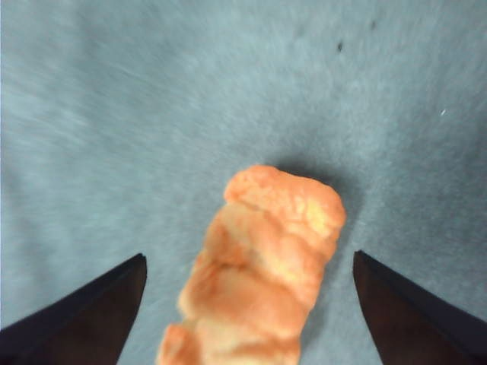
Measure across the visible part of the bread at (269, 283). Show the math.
Actual span ≈ 5.5 cm
Edges: (196, 259), (315, 298)
Apparent span = √((315 − 196)² + (298 − 259)²) = 125 px
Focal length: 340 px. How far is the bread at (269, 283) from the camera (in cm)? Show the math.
Distance = focal length × actual span / apparent span = 340 × 5.5 / 125 = 15.0 cm
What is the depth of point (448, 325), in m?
0.076
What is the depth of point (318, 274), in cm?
14.3
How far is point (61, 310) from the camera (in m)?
0.083
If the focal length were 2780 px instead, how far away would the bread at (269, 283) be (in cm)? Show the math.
Distance = focal length × actual span / apparent span = 2780 × 5.5 / 125 = 122.3 cm
